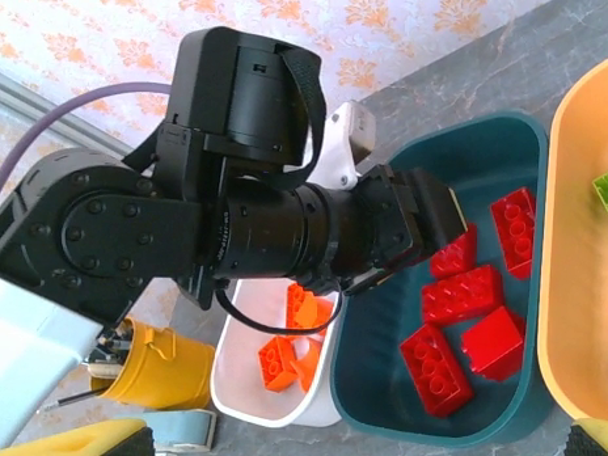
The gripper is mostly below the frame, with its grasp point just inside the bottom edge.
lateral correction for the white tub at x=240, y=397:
Left.
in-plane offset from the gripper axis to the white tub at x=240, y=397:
Left 0.114 meters / down 0.274 meters.
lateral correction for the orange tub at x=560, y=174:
Right.
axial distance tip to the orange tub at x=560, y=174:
0.251 meters.
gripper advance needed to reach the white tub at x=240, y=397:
0.316 meters.
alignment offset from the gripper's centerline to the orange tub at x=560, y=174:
Right 0.132 meters / down 0.029 meters.
